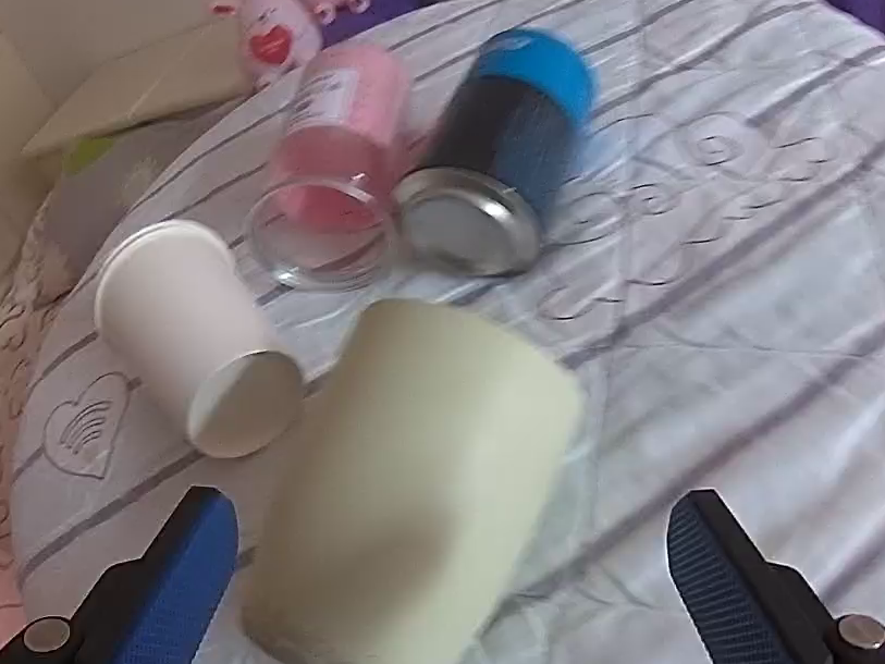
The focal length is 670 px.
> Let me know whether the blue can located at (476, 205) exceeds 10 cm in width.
No.
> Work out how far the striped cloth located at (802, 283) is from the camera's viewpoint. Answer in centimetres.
That's 23.1 cm.
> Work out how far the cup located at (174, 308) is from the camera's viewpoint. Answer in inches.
The cup located at (174, 308) sits about 10.0 in away.
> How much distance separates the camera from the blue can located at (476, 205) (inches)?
10.0 in or so.
